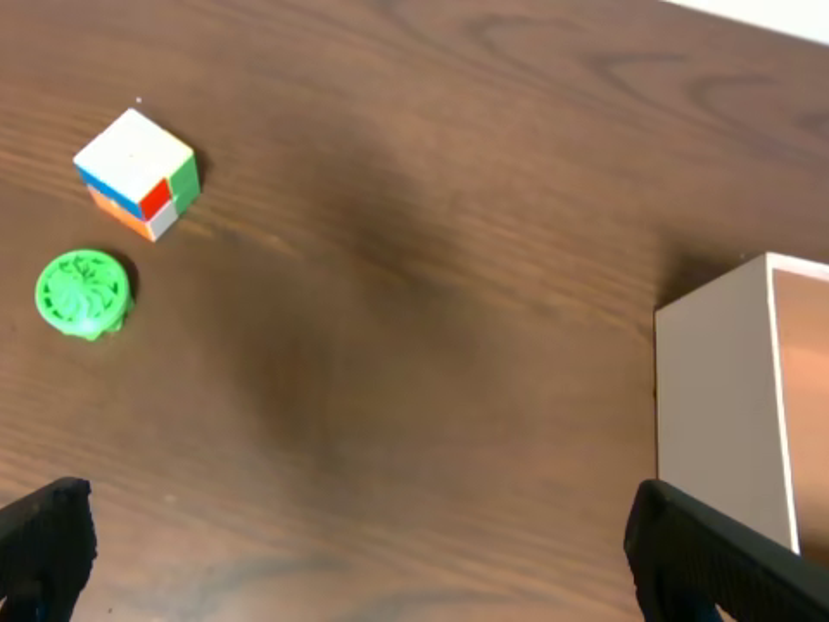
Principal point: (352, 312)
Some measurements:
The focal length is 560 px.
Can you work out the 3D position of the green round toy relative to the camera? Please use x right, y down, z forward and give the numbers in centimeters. -16.0, -1.1, 33.0
